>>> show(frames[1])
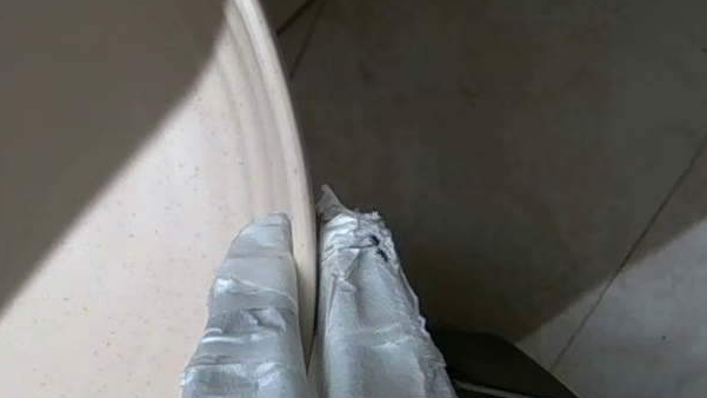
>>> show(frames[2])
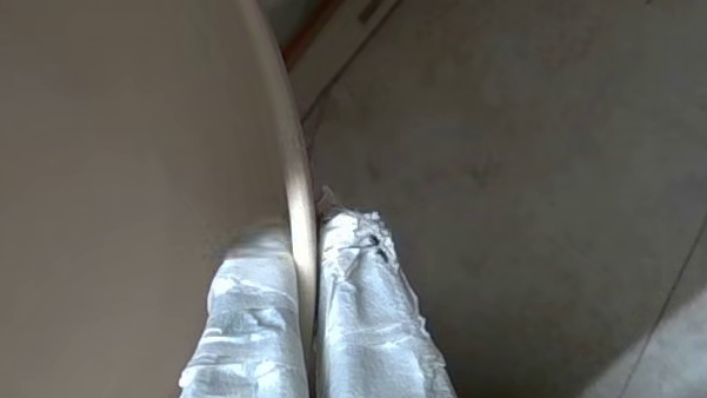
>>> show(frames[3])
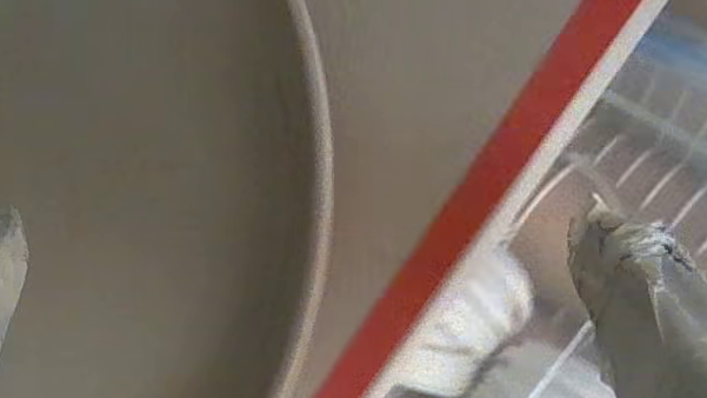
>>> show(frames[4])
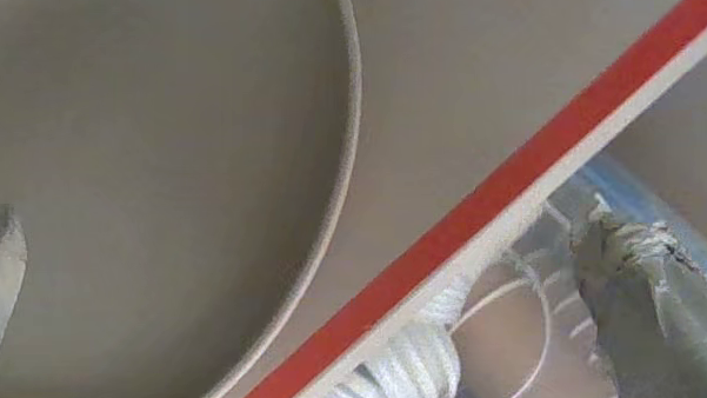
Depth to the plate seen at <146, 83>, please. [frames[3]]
Depth: 187 mm.
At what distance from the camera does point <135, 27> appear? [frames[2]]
It's about 151 mm away.
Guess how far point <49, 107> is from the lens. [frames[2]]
It's about 169 mm away.
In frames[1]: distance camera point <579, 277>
Somewhere near 687 mm.
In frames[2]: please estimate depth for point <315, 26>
I'd estimate 612 mm.
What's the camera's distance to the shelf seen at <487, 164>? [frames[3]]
Depth: 154 mm.
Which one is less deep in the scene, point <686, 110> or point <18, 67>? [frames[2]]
I'd say point <18, 67>.
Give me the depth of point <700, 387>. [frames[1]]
It's 680 mm away.
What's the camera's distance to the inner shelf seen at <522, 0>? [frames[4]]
217 mm.
